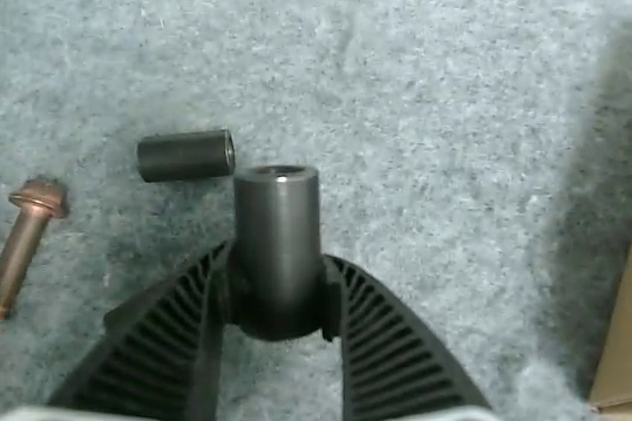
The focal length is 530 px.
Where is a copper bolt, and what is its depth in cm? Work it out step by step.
Position in the image: (40, 201)
Edges: (6, 317), (44, 181)
Size in the image = sqrt((44 - 6)^2 + (317 - 181)^2) = 141 px
Real size ≈ 4.8 cm
Distance = focal length * real size / size in the image = 530 * 4.8 / 141 = 18.0 cm
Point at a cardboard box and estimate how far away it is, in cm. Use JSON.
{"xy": [631, 384], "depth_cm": 13.8}
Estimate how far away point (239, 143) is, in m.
0.210
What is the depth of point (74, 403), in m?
0.070
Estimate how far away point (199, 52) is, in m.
0.234
